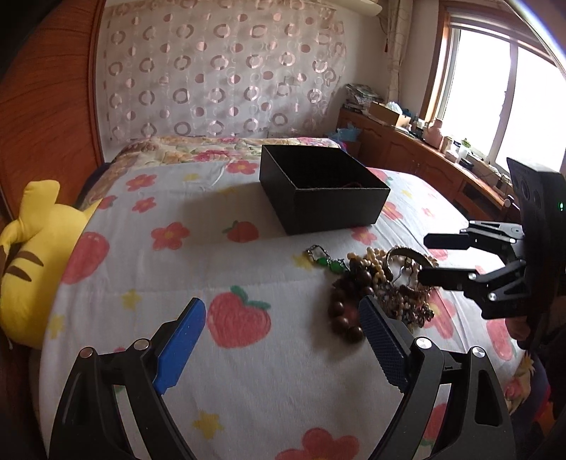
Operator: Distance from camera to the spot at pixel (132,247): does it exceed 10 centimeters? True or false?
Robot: True
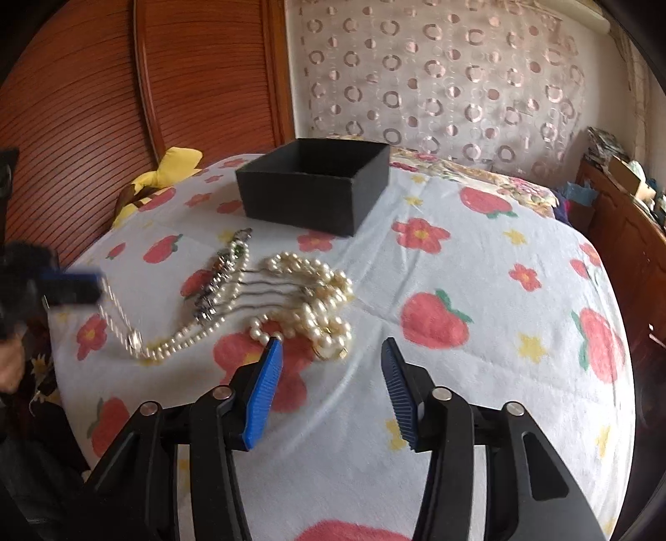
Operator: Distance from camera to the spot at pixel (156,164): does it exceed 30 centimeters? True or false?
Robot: True
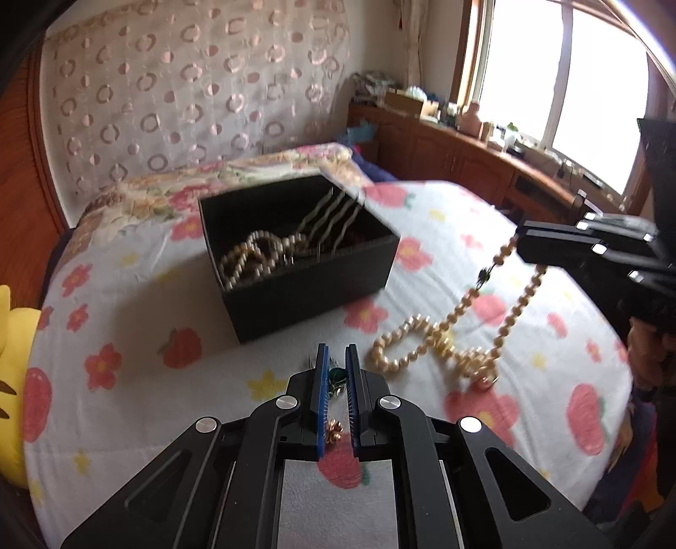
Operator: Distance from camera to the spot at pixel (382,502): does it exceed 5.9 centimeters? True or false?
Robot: True
